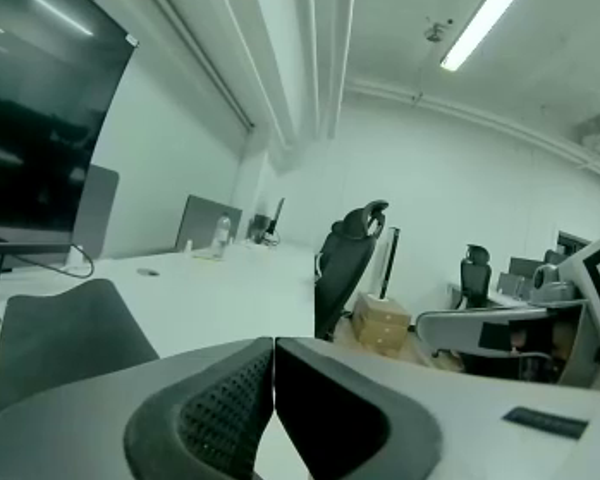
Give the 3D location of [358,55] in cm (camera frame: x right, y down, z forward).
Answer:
(74.9, -216.9, 263.2)

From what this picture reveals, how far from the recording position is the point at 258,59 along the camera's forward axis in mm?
1416

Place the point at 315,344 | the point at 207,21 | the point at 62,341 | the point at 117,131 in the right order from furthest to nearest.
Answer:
the point at 207,21, the point at 117,131, the point at 62,341, the point at 315,344

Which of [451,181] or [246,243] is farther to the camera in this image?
[451,181]

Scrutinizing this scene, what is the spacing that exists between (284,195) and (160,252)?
1949mm

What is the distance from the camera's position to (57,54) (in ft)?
0.628

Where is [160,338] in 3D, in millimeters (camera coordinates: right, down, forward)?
(-224, 167, 384)

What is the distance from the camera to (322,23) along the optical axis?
7.137ft

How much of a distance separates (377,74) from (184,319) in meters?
3.550

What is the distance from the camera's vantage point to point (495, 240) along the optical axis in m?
2.974

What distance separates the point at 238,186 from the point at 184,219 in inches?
49.61

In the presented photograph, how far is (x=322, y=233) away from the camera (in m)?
3.039

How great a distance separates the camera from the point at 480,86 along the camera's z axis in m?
2.608

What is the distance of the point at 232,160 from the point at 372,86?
2004 millimetres

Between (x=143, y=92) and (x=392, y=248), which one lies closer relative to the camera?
(x=143, y=92)

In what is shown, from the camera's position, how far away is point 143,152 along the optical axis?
95.7 centimetres

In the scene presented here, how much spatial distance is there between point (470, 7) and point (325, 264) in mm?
2854

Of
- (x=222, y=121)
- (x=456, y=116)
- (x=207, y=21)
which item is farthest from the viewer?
(x=456, y=116)

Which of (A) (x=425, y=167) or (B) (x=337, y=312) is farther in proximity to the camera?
(A) (x=425, y=167)

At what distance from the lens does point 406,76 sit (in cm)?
282.0

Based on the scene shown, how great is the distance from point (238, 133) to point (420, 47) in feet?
7.328

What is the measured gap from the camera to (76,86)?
0.785 feet

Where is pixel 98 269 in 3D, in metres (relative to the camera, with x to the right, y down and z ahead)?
(-0.497, 0.086, 0.540)
